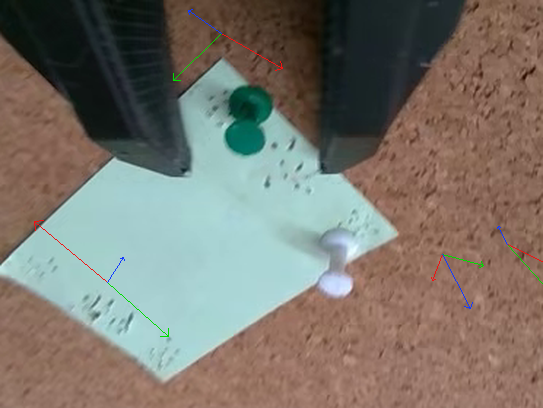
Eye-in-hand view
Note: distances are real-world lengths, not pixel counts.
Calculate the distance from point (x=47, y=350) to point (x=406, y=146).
Roughly 4.3 in in a straight line.
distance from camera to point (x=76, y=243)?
Somewhere near 5.1 in.
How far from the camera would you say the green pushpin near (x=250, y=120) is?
Estimated at 3.8 in.
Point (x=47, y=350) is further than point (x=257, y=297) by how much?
Point (x=47, y=350) is 0.8 in farther back.
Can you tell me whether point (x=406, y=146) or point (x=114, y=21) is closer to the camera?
Point (x=114, y=21) is in front.
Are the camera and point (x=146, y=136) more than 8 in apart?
No
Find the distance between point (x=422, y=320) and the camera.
5.3 in or so.
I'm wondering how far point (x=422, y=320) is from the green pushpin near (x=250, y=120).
2.7 in or so.
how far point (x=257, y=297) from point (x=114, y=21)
Looks like 3.2 in.
